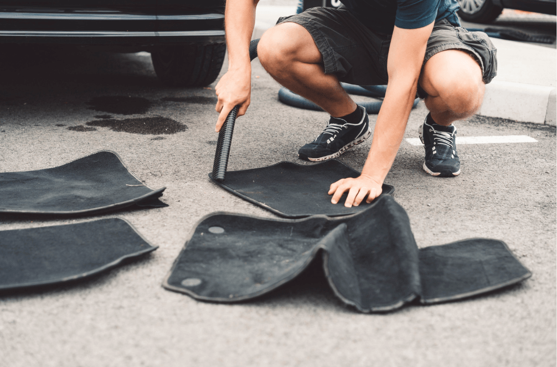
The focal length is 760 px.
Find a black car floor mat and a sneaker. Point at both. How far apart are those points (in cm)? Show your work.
Black car floor mat: at (346, 254), depth ≈ 187.9 cm
Sneaker: at (336, 139), depth ≈ 263.4 cm
Offset across the image ≈ 33.4 cm
Depth offset = 263.4 - 187.9 = 75.5 cm
Distance = √(offset across the image² + depth offset²) = √(33.4² + 75.5²) = 82.6 cm
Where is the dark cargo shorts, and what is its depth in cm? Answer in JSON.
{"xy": [372, 46], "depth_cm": 251.7}
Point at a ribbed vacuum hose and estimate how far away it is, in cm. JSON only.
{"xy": [227, 133], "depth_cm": 231.6}
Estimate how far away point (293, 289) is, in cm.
181.2
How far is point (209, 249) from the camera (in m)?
1.919
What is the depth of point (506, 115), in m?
3.341
